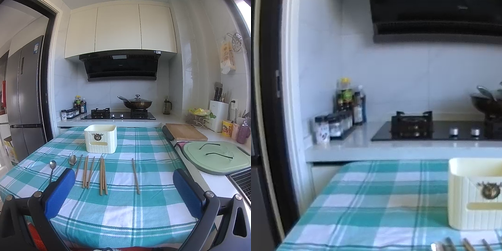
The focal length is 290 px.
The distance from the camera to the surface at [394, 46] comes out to 1.55m.
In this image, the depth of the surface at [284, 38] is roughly 0.97m.
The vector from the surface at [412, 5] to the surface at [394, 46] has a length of 0.28m.
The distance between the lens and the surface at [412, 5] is 1.32m.
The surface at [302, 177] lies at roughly 1.08m from the camera.
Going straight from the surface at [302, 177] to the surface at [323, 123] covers 0.23m.
